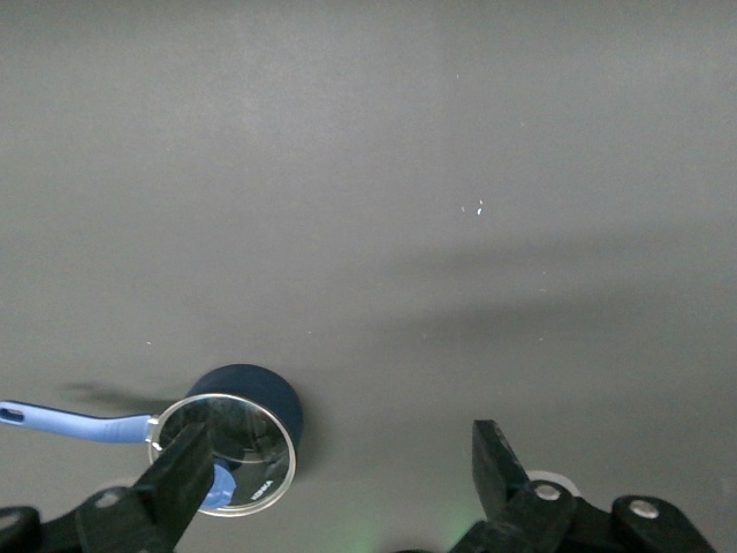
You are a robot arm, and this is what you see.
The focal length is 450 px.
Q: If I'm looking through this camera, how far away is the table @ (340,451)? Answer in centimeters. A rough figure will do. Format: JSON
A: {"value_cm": 62}
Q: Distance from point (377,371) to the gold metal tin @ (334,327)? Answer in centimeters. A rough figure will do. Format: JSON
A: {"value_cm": null}
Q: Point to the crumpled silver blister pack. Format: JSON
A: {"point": null}
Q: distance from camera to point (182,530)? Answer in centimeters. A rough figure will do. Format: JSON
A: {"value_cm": 13}
